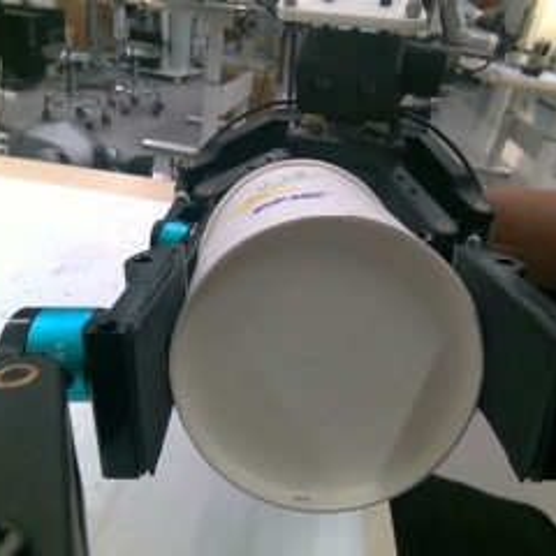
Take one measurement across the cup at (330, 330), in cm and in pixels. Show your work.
Physical size ≈ 5.0 cm
Opposite edges: (207, 460), (417, 241)
Size in pixels = √((417 - 207)² + (460 - 241)²) = 303 px
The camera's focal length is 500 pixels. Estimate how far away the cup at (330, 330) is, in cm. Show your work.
Distance from the camera = focal length · physical size / size in pixels = 500 · 5.0 / 303 = 8.3 cm
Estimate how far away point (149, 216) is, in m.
0.48
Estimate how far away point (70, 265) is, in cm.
38.2
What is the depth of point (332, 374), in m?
0.08
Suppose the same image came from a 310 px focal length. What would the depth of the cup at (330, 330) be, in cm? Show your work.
Distance from the camera = focal length · physical size / size in pixels = 310 · 5.0 / 303 = 5.1 cm
